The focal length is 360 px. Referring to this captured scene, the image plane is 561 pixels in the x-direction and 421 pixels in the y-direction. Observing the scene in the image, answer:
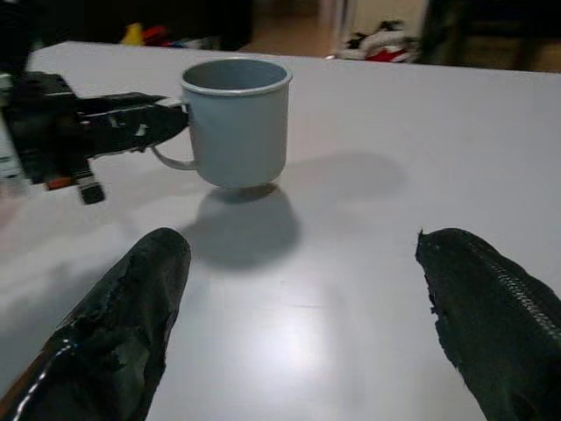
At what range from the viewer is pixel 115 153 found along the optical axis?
0.23 m

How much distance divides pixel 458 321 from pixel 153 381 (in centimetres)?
6.9

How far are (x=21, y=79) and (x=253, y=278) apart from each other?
0.585 feet

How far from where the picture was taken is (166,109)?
0.24 m

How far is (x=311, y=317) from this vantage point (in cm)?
22.5

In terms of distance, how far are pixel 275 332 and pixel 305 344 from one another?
0.02 metres

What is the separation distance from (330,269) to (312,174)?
12.3 centimetres

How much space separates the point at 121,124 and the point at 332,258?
170 mm

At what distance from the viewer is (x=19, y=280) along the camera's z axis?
0.26m

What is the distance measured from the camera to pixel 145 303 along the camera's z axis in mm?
74

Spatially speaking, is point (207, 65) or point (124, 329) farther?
point (207, 65)

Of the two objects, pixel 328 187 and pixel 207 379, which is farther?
pixel 328 187

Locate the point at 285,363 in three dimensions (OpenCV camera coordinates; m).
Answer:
(0.003, 0.089, 0.202)

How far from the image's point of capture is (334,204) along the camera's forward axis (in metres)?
0.31

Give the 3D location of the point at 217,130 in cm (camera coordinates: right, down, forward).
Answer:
(-4.5, -5.5, 25.7)

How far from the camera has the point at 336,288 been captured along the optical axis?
0.24 m

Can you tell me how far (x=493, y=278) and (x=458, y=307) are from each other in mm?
13

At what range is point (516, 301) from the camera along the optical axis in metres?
0.07

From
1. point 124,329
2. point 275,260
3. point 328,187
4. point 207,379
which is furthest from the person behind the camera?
point 328,187

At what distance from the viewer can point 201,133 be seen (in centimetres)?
26.4

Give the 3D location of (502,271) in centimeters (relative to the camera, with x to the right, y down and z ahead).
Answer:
(4.5, 1.3, 7.2)

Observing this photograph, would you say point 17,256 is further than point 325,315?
Yes

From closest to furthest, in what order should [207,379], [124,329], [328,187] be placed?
[124,329], [207,379], [328,187]
